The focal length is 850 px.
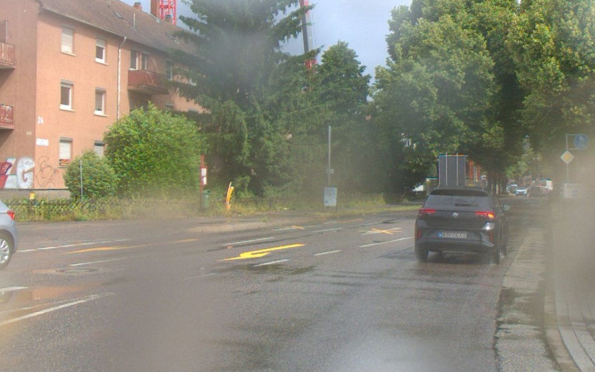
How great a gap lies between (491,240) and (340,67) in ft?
183

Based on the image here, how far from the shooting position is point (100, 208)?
32.4m

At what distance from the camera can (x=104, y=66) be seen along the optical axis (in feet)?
156

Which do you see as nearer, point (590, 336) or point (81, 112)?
point (590, 336)

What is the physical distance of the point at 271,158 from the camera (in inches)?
1862

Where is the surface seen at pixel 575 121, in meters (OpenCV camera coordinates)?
(11.02, -2.43, 33.44)

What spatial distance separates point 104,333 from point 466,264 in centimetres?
973

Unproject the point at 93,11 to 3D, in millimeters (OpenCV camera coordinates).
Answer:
(-11824, -9582, 49485)

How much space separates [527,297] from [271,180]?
3243cm

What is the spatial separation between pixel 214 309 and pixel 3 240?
20.3 ft

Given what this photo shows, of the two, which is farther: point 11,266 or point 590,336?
point 11,266

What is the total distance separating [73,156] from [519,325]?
37.6m

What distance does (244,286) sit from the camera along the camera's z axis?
12.8 m

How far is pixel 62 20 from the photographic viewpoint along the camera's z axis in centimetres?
4336

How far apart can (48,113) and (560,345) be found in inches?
1463

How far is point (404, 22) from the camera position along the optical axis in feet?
216

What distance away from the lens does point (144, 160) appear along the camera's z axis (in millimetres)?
43468

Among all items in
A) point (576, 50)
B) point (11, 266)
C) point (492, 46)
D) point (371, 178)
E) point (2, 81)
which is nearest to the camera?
point (11, 266)

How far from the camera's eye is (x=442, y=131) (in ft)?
190

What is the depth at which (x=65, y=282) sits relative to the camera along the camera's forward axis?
1307 cm

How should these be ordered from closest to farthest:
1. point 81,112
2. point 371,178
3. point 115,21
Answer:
point 81,112 → point 115,21 → point 371,178

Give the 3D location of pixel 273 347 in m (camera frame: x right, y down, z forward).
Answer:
(-0.22, 1.45, 8.11)

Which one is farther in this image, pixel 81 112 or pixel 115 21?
pixel 115 21
